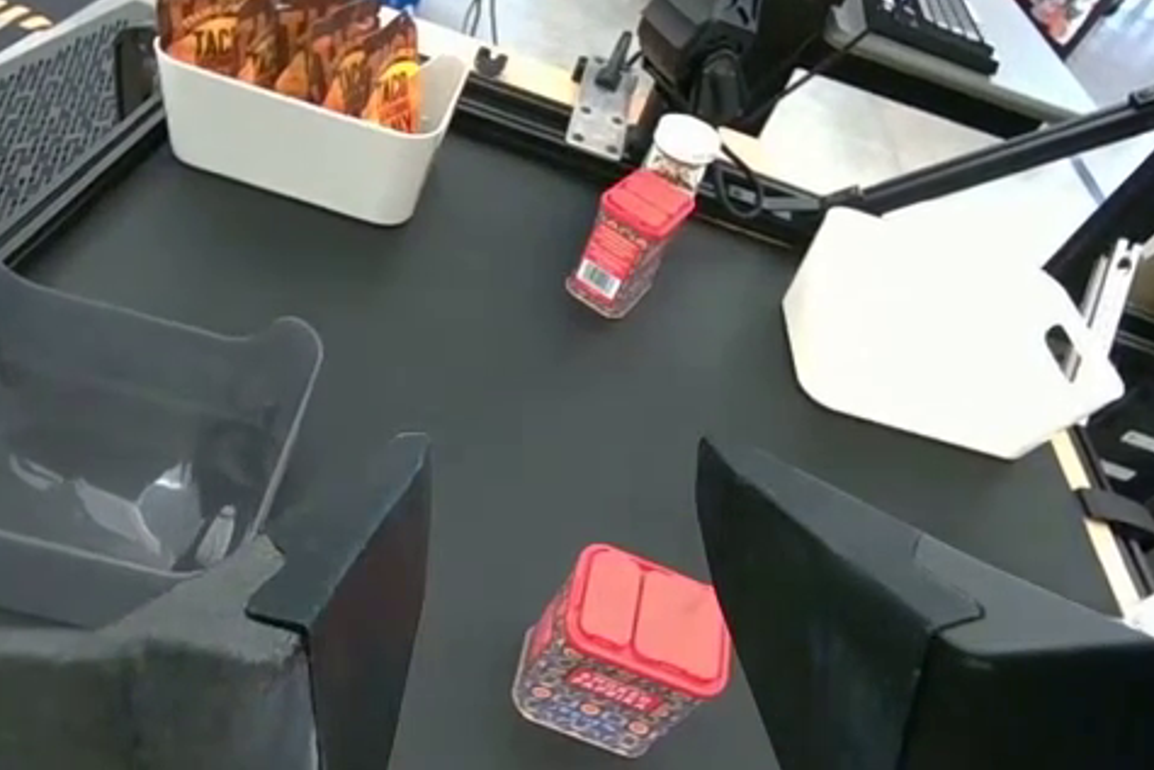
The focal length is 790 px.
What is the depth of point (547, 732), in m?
0.35
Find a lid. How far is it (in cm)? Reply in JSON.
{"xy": [642, 620], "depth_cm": 30.6}
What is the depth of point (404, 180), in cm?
53.3
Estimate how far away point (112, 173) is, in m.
0.52
